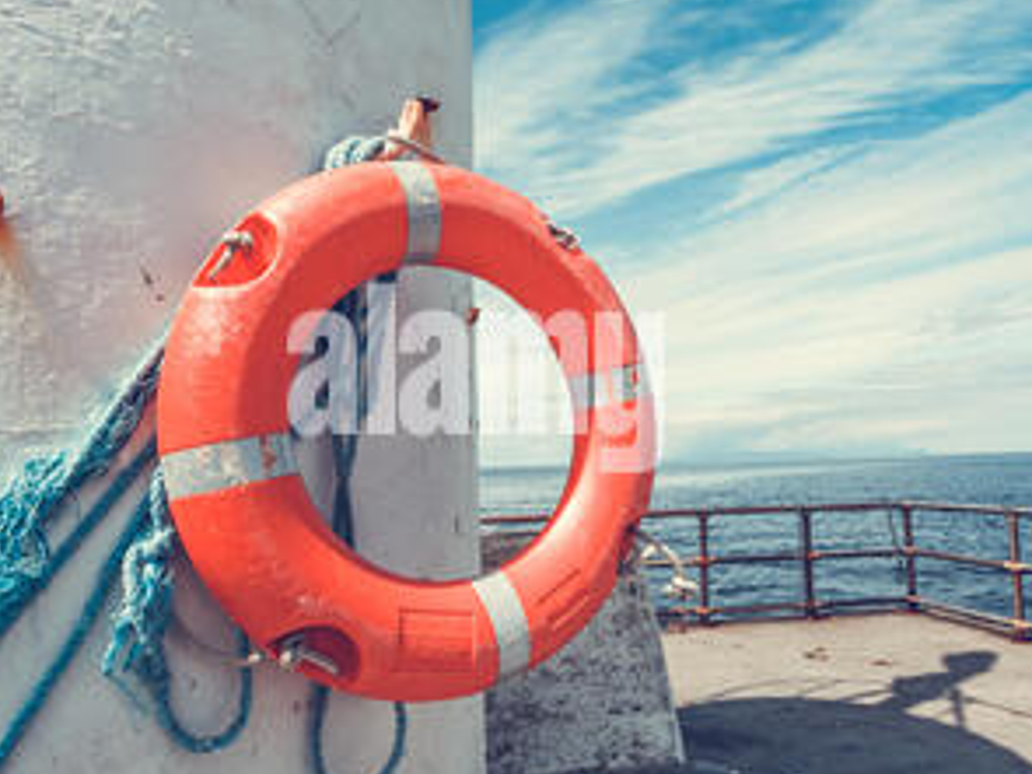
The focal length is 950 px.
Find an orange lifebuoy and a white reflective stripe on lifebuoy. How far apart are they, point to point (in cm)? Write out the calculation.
Orange lifebuoy: at (264, 478), depth: about 126.5 cm
White reflective stripe on lifebuoy: at (229, 464), depth: about 124.6 cm
Gap across the image: about 4.6 cm
Depth gap = 126.5 - 124.6 = 1.9 cm
Total distance = sqrt(gap across the image^2 + depth gap^2) = sqrt(4.6^2 + 1.9^2) = 5.0 cm
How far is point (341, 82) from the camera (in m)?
1.522
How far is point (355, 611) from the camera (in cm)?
129.4
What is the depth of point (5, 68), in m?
1.242
